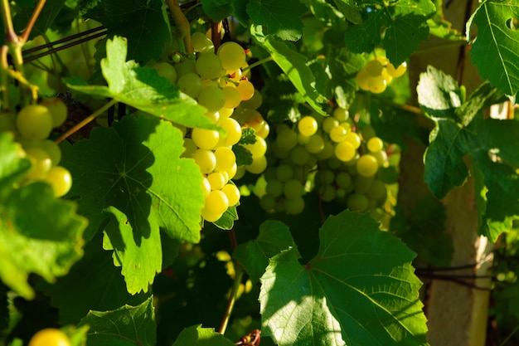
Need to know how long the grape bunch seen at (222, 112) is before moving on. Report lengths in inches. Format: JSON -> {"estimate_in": 4.7}
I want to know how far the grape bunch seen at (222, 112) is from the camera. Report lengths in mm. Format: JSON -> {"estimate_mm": 636}
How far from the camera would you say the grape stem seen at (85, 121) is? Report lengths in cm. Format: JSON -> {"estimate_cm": 54.1}
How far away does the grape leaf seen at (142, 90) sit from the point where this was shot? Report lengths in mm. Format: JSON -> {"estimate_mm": 546}
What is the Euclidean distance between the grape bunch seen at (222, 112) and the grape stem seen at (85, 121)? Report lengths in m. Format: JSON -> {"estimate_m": 0.122}
